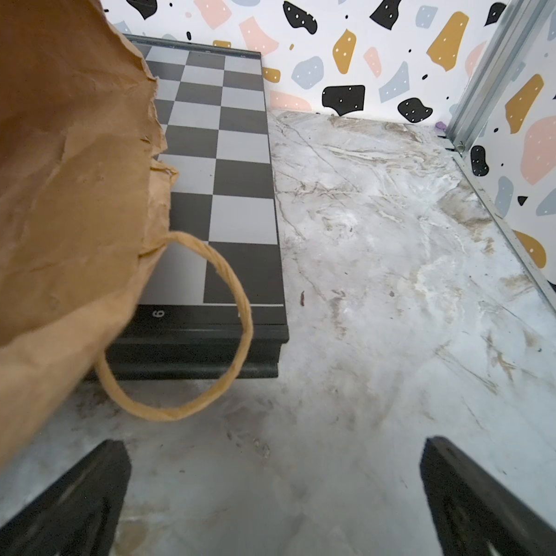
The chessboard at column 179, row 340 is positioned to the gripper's left.
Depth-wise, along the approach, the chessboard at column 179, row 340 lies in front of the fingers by 2 inches.
